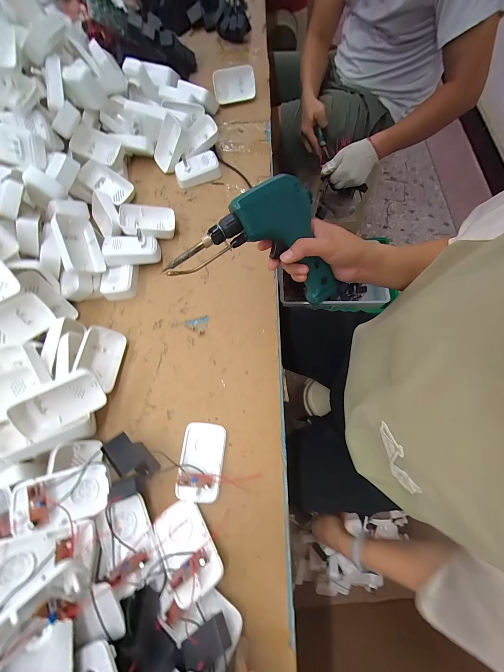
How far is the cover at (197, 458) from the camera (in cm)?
34.3
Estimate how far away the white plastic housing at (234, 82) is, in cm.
57.3
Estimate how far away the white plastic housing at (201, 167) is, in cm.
52.5
